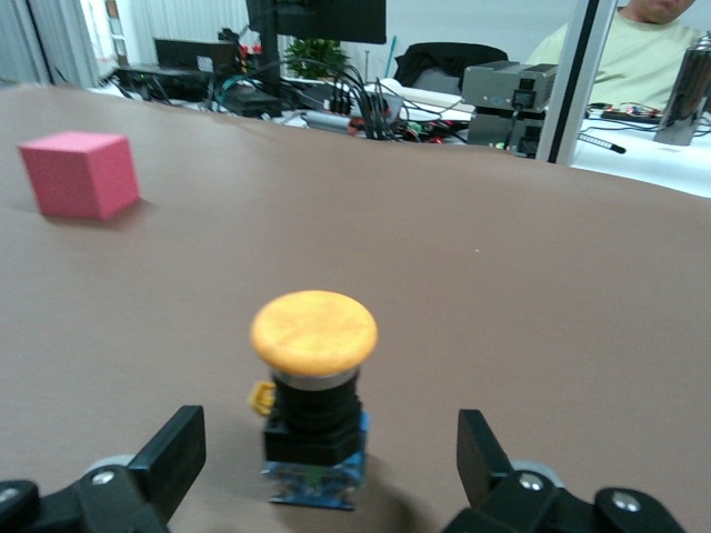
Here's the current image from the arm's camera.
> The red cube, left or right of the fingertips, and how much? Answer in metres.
Left by 0.215 m
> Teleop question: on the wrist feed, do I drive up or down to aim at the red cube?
Up
